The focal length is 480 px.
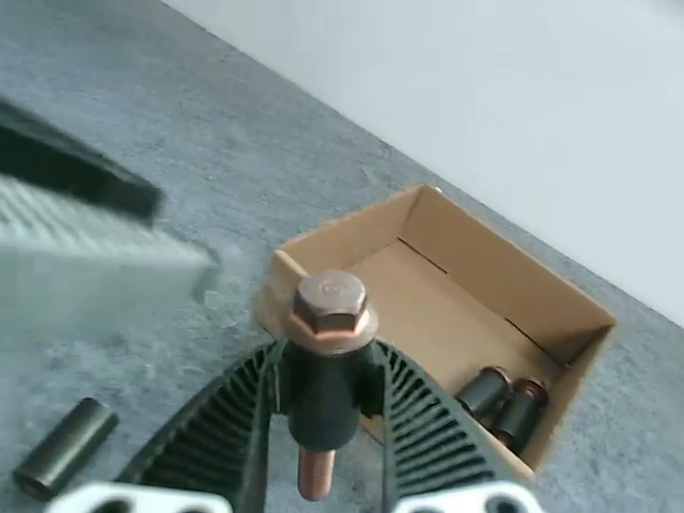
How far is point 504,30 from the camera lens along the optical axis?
41.3 centimetres

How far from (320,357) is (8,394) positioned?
0.17 m

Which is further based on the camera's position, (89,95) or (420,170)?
(420,170)

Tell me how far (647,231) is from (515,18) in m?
0.21

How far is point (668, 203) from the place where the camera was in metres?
0.40

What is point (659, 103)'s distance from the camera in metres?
0.38

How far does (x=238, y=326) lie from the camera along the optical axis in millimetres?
261

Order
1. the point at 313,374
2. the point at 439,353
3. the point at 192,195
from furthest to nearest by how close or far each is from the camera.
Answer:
the point at 192,195
the point at 439,353
the point at 313,374

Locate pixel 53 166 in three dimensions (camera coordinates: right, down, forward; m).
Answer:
(-0.068, -0.021, 0.109)

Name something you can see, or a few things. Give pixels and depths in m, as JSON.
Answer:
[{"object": "copper bolt", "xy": [330, 309], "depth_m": 0.102}, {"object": "loose sleeve", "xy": [65, 446], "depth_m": 0.178}, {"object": "cardboard box", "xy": [540, 278], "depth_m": 0.313}]

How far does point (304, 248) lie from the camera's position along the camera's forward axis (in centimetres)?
26.1

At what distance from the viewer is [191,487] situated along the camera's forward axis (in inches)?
3.01

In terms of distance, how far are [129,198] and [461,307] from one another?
259 mm

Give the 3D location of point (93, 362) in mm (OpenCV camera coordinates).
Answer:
(-118, 48, 219)

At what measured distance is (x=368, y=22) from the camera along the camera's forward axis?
0.47m

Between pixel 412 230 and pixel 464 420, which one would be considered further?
pixel 412 230

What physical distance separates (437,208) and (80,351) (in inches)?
9.18

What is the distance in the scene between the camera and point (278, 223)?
13.44 inches
